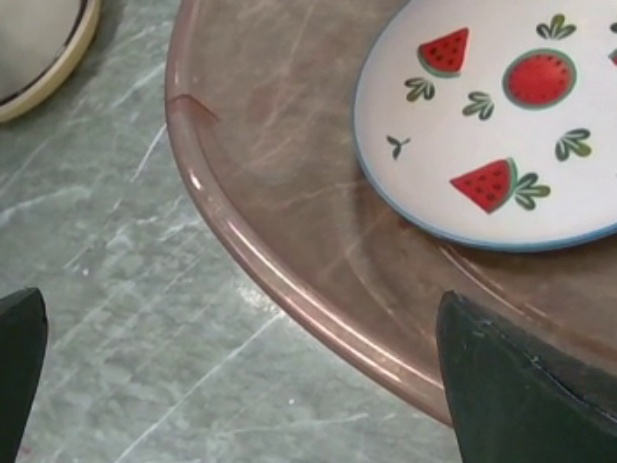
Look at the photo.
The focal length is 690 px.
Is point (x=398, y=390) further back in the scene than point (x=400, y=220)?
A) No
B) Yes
A)
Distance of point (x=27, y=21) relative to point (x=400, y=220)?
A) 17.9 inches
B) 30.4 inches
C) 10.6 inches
A)
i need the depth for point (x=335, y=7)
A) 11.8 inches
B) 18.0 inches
B)
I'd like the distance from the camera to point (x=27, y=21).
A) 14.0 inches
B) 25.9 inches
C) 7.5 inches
B)
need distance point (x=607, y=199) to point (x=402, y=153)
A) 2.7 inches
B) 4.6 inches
B)
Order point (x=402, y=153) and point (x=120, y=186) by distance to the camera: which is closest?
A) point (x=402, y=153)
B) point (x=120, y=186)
A)
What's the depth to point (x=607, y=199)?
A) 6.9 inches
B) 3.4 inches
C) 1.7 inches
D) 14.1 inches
D)
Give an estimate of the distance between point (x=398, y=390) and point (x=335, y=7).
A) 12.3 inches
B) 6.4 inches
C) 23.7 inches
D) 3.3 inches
A)
